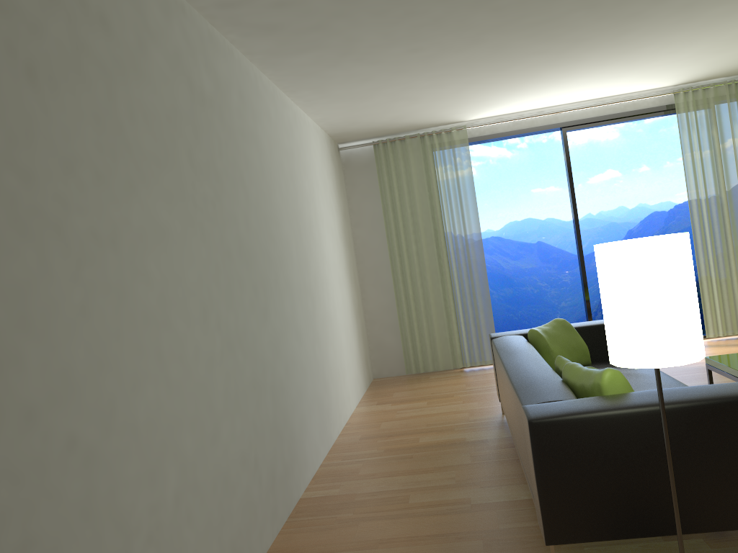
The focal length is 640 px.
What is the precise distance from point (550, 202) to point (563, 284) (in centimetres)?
166

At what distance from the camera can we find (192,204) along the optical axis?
2.74m

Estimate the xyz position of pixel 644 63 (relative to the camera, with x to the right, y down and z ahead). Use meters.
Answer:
(2.34, -1.81, 5.43)

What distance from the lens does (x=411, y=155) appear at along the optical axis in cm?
688

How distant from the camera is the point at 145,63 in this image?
8.11 ft

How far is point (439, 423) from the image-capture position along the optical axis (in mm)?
4882

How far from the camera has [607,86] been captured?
610cm

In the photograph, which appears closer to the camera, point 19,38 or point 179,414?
point 19,38

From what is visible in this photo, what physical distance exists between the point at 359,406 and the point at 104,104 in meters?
4.22

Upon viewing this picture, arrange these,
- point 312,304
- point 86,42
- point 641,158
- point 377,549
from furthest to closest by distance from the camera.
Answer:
point 641,158
point 312,304
point 377,549
point 86,42

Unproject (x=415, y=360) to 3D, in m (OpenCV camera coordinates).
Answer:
(0.51, 0.92, 6.99)

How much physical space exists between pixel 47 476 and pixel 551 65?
4.66 metres

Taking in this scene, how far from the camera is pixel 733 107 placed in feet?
21.2

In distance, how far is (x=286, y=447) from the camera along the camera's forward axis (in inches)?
141

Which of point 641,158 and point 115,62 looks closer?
point 115,62

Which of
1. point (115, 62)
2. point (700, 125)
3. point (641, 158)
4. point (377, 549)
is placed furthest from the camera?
point (641, 158)

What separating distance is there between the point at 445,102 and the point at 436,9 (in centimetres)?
227

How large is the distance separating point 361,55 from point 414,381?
3607 millimetres

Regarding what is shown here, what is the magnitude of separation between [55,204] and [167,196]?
29.3 inches

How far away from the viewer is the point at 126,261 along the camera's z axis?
2.12 meters

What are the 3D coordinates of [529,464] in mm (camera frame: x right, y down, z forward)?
(680, 800, 2712)

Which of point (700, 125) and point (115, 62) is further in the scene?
point (700, 125)

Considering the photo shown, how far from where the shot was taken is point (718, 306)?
21.5ft
